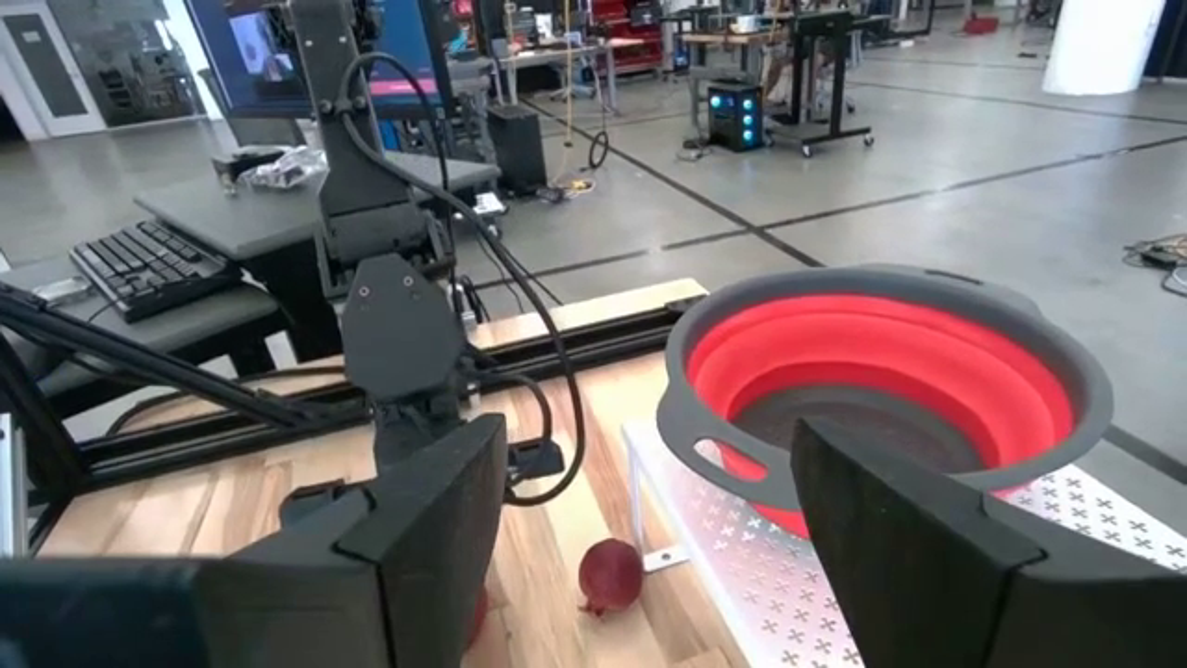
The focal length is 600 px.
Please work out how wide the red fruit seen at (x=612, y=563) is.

about 4.5 centimetres

